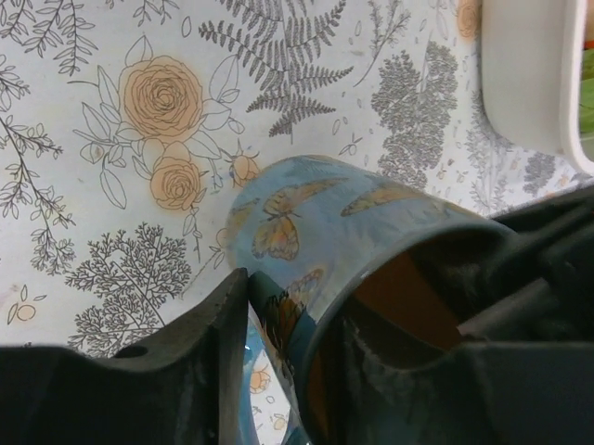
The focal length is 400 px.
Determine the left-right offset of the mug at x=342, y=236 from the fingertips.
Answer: right 1.8 centimeters
